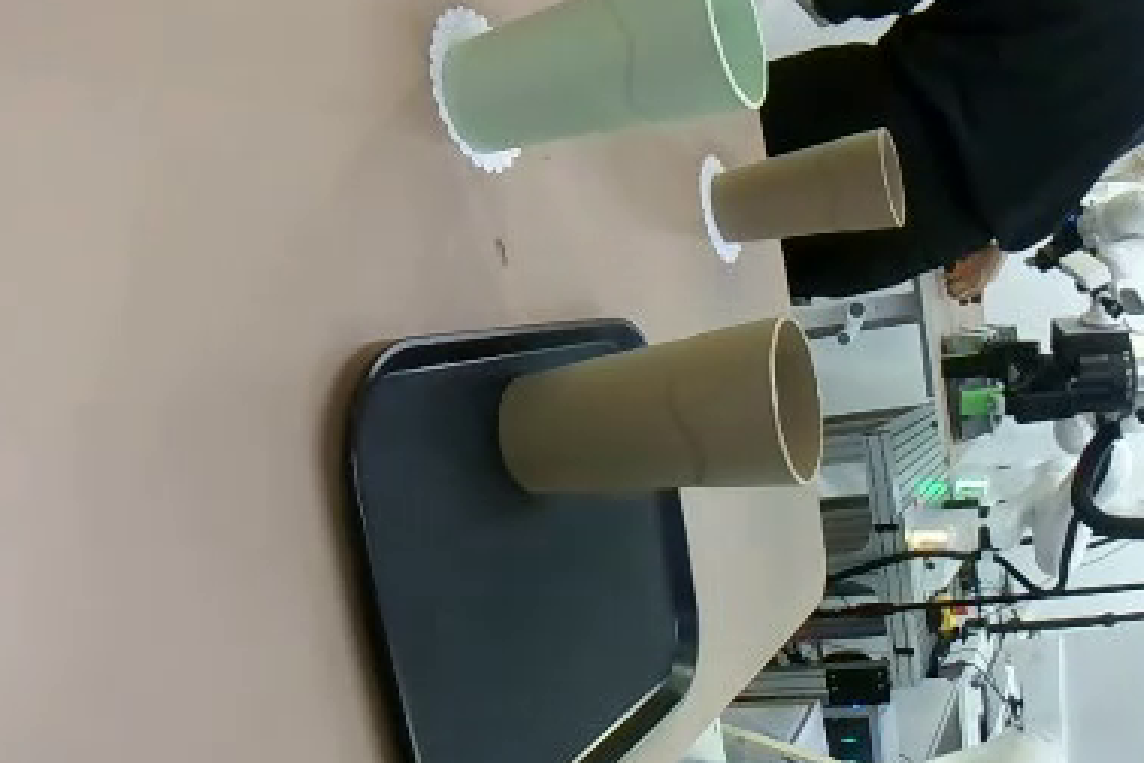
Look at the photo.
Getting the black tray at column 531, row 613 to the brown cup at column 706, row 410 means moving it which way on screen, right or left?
right
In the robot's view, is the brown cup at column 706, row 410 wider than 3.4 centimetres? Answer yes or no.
yes
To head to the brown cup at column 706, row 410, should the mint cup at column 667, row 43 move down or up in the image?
down
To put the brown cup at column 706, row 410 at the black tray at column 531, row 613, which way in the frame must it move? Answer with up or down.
down
